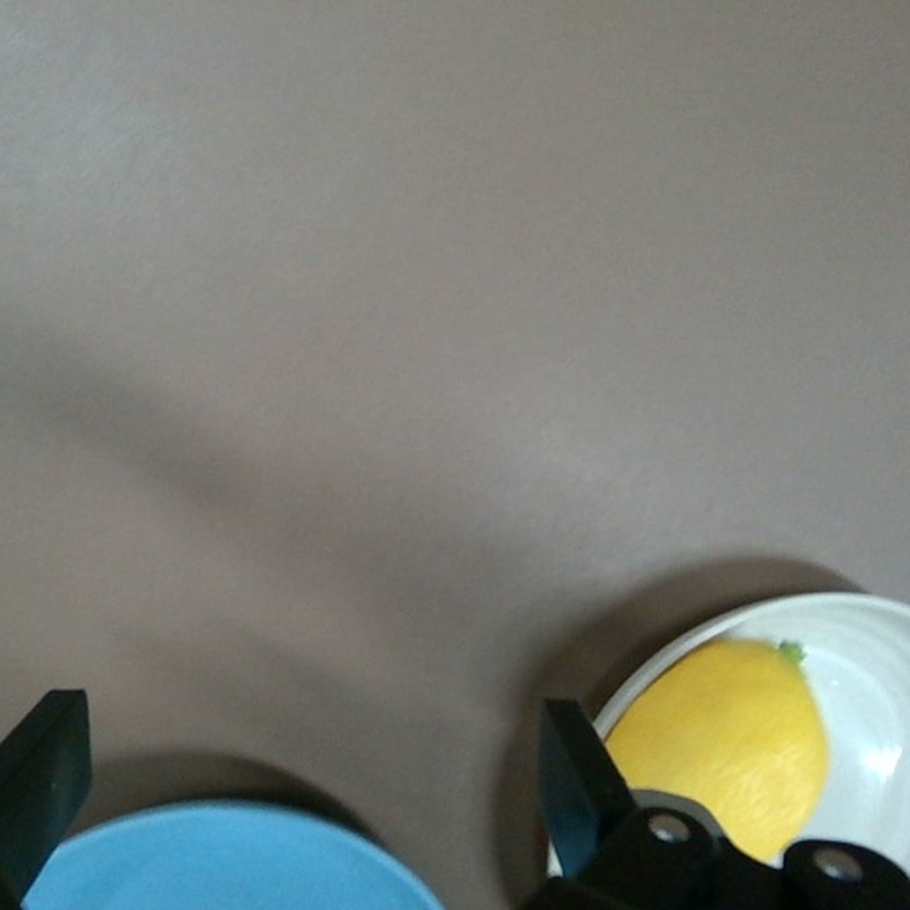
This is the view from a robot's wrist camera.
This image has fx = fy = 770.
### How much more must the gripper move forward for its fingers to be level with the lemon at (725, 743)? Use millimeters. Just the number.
77

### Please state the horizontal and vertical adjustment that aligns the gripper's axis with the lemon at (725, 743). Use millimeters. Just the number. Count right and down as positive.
127, 41

